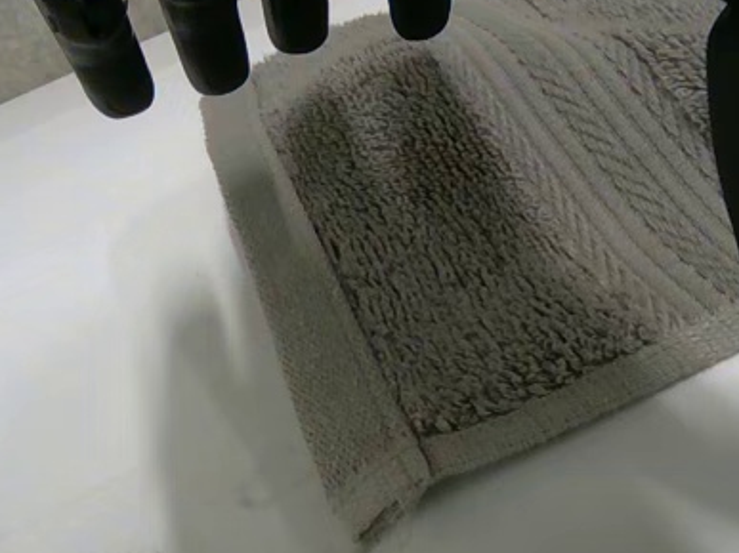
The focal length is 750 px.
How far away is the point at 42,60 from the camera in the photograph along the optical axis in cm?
62.4

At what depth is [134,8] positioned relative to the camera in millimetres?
625

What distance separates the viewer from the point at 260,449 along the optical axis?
0.149 meters

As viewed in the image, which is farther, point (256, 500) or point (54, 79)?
point (54, 79)

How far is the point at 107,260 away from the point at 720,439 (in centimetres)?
20.5

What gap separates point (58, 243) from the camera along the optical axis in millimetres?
290

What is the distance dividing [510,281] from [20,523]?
111 mm

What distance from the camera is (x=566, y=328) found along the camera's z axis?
0.133m

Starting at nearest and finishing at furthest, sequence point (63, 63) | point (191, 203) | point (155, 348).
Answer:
point (155, 348) → point (191, 203) → point (63, 63)

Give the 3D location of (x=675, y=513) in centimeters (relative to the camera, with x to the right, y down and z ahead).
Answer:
(4.5, 3.5, 10.5)

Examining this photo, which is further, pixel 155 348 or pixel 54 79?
pixel 54 79

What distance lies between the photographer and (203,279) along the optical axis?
220mm

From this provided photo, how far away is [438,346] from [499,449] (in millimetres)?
25

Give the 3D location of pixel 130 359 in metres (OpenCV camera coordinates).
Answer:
(-0.061, 0.021, 0.197)

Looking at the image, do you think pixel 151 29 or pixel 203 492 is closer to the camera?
pixel 203 492

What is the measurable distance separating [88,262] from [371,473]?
0.170 meters

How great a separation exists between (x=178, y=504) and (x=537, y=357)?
74 millimetres

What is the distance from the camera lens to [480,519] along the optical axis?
0.382 feet

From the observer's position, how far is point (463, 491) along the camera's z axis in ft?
0.400

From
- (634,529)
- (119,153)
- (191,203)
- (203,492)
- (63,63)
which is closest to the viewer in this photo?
(634,529)

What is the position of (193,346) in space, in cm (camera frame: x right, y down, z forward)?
(-4.3, 1.8, 19.1)

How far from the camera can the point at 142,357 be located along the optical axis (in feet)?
0.641

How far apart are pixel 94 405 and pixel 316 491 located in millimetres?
76
